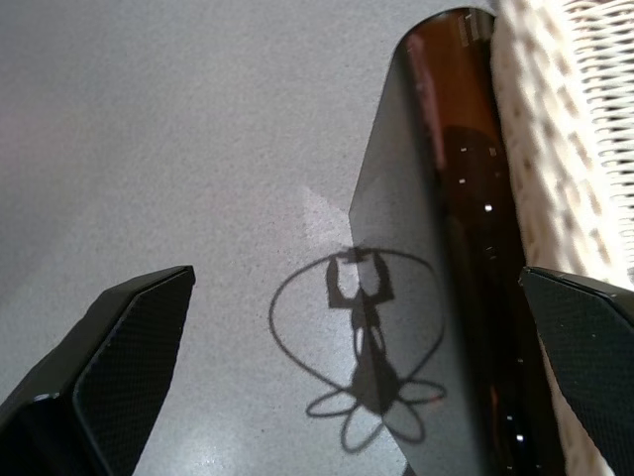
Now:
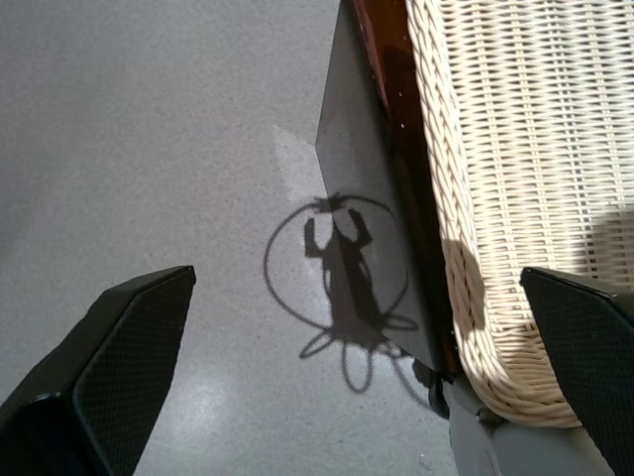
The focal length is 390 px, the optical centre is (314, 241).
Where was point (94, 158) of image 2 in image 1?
[112, 206]
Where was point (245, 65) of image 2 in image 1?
[280, 122]
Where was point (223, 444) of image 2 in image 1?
out of view
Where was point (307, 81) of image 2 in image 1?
[346, 143]
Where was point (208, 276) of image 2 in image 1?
[214, 349]
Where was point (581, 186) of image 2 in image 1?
out of view
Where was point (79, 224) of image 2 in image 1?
[86, 275]
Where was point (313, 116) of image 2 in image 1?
[349, 181]
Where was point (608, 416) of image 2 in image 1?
on the gripper
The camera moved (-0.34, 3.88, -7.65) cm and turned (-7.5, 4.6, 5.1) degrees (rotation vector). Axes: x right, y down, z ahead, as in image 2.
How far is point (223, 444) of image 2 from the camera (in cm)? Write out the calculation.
Match in image 1: out of view, so can't triangulate
Estimated depth ~ 62.0 cm
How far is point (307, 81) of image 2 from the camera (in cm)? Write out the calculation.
Match in image 1: (346, 143)
Lens distortion: small
Corrected for the turn = (346, 143) rotated by (7.5, -4.6, -5.1) degrees = (304, 86)
Parallax in y = 86 - 81 = 5 px, too small to triangulate
Estimated depth ~ 60.0 cm
